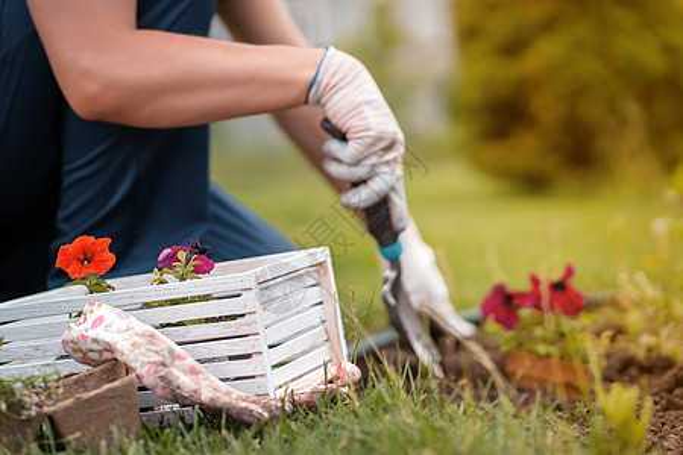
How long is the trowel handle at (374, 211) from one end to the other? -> 15.2cm.
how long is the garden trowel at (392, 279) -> 28.5cm.
